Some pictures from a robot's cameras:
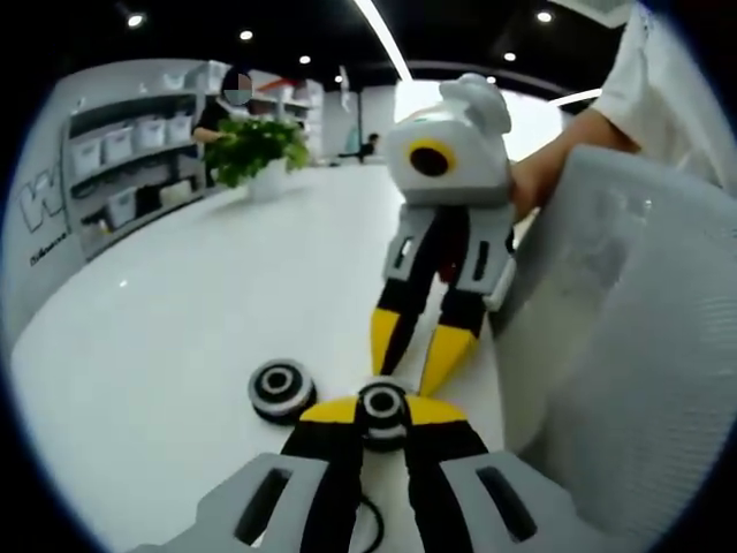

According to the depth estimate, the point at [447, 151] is 12 cm from the camera.
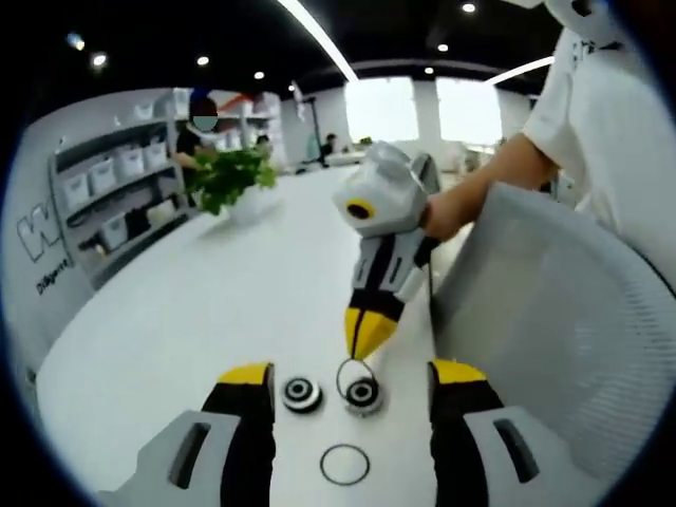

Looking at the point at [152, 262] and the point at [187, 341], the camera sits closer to the point at [187, 341].
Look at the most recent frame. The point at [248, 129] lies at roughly 303 cm from the camera.
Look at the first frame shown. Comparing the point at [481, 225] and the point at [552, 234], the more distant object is the point at [552, 234].
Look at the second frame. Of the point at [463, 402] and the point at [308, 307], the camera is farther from the point at [308, 307].
